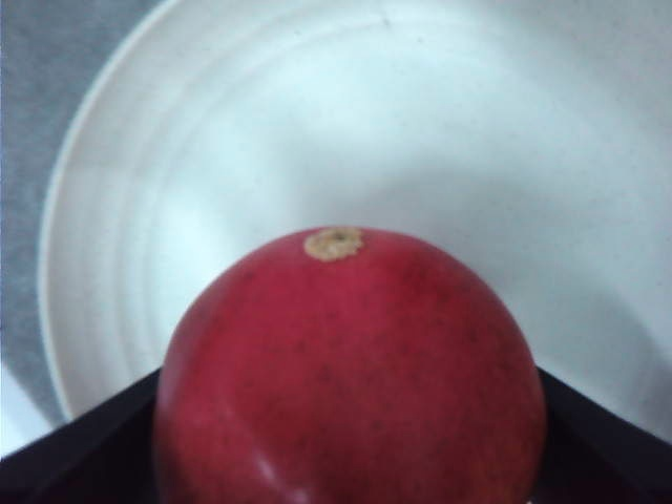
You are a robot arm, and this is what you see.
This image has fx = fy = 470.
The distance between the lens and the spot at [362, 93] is 0.139 m.
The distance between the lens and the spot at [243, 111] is 0.146 m.
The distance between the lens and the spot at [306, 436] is 0.065 m.
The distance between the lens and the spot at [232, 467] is 0.065 m.
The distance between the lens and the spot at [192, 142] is 0.144 m.
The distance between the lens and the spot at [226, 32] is 0.131 m.
